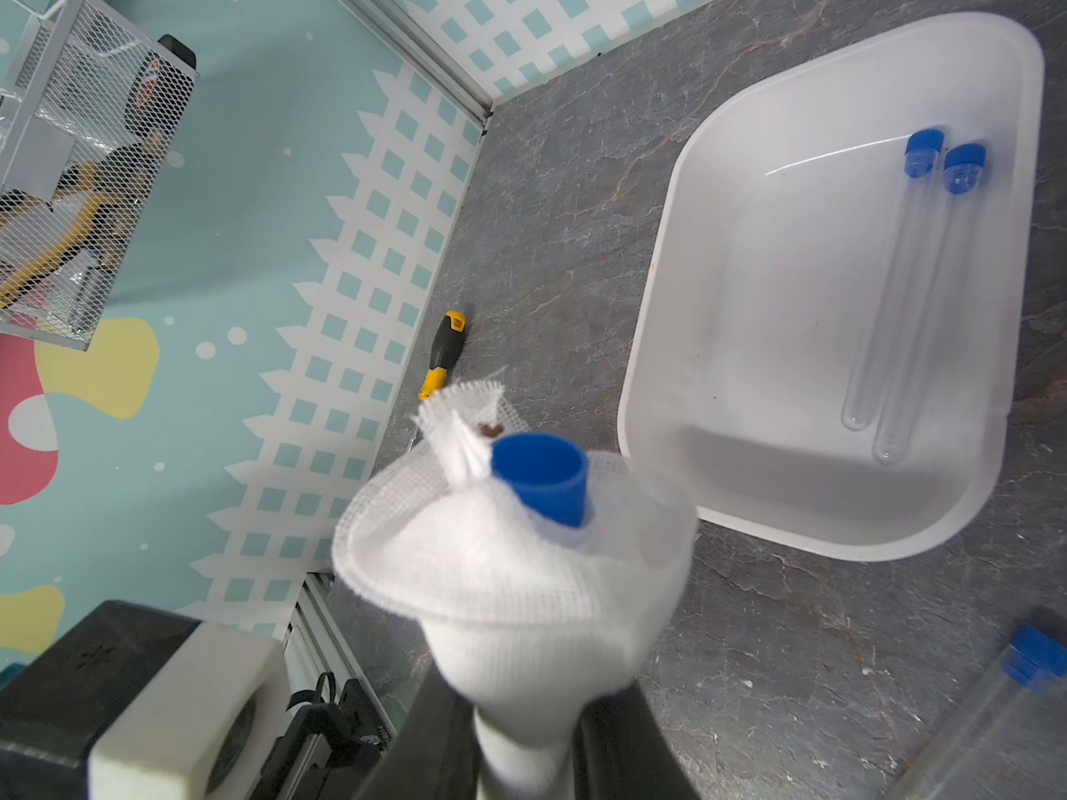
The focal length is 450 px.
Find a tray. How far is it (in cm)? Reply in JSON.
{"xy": [691, 278], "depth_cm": 31.0}
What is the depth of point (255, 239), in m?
0.565
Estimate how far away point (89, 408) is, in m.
0.488
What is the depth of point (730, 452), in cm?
28.7
